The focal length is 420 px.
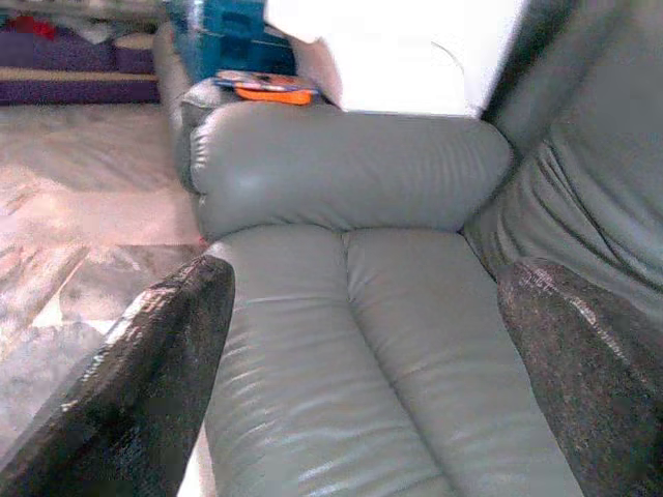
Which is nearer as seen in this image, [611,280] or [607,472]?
[607,472]

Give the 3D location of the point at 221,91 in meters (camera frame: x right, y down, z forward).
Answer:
(-0.216, -0.295, 0.813)

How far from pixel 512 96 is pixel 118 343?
952 mm

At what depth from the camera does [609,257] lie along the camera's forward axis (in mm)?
609

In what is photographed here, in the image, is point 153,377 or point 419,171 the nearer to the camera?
point 153,377

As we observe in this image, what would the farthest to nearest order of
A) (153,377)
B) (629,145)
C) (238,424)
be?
1. (629,145)
2. (238,424)
3. (153,377)

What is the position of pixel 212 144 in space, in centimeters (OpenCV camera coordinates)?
(-19.2, -15.9, 67.3)

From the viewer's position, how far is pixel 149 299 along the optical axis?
2.86 inches

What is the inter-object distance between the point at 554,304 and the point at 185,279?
0.070 m

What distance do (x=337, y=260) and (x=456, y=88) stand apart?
442mm

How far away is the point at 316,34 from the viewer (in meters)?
0.708

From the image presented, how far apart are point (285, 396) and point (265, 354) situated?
0.063m

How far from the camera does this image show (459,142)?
2.702 ft

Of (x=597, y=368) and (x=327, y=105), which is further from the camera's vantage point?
(x=327, y=105)

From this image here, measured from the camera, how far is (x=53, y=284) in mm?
1086

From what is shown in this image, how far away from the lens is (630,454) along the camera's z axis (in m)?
0.062

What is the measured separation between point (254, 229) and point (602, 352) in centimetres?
64.6

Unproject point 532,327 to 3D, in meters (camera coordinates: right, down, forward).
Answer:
(0.041, 0.017, 0.086)

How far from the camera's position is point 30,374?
2.901 ft

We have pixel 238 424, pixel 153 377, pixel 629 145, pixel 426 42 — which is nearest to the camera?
pixel 153 377

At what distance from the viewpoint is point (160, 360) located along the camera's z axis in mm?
63

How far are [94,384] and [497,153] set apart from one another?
882 mm

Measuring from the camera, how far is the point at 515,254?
718mm
